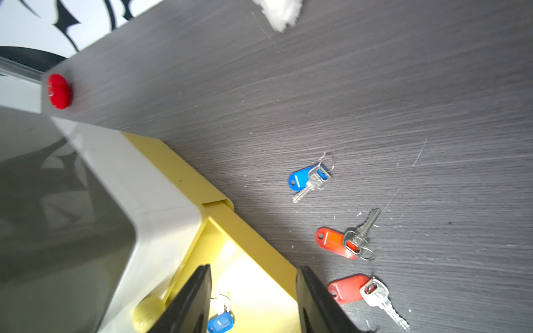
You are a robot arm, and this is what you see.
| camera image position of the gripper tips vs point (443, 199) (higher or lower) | Lower. |
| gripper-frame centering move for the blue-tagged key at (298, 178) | Right 49 millimetres, down 29 millimetres. |
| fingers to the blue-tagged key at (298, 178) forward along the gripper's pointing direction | 143 millimetres. |
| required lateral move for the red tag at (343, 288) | Right. |
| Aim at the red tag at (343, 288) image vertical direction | Down. |
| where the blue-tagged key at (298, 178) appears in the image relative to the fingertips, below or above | Above. |
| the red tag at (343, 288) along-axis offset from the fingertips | 69 millimetres. |
